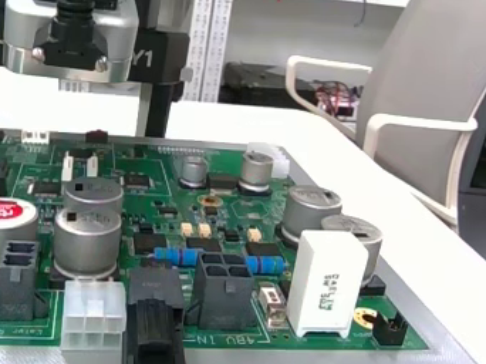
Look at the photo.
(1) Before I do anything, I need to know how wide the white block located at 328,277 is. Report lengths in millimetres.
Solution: Approximately 18 mm.
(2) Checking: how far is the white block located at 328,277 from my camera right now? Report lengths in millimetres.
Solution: Approximately 148 mm.
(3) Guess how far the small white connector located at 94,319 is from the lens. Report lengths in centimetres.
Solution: Approximately 13.5 cm.
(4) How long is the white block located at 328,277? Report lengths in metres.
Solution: Approximately 0.030 m.
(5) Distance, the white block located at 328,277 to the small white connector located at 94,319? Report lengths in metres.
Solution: Approximately 0.062 m.
